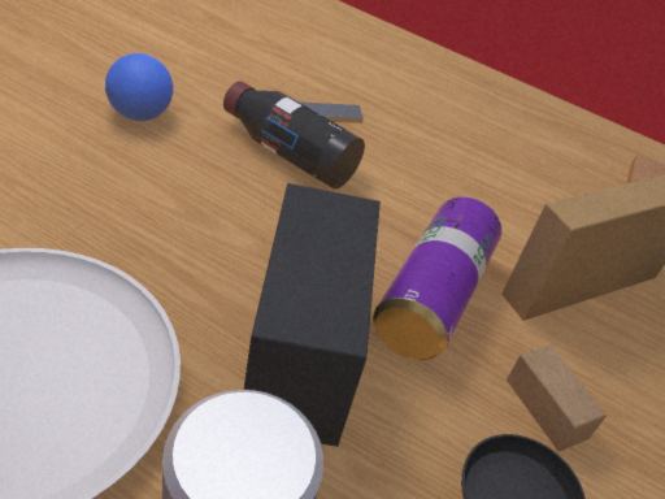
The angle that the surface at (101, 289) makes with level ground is 22°.
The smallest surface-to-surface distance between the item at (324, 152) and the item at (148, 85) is 0.043m.
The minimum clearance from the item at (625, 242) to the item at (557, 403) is 0.044m.
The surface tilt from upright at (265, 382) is 0°.
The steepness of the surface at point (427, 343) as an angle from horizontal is 90°.
